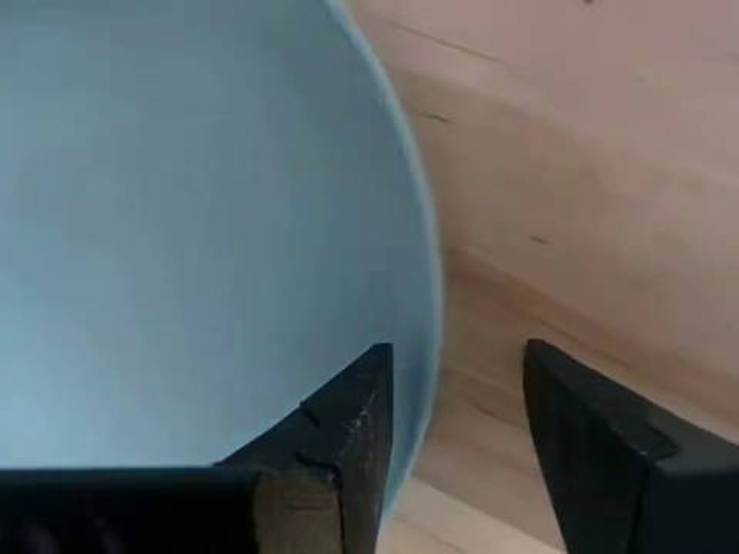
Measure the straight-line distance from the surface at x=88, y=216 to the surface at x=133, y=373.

About 4.4 centimeters, straight-line.

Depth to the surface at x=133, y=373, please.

It's roughly 14.2 centimeters from the lens.

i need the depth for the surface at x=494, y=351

Estimated at 11.4 centimeters.

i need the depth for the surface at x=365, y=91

It's roughly 11.4 centimeters from the lens.

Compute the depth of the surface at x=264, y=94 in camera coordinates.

Depth: 12.1 centimeters.

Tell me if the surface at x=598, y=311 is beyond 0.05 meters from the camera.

yes

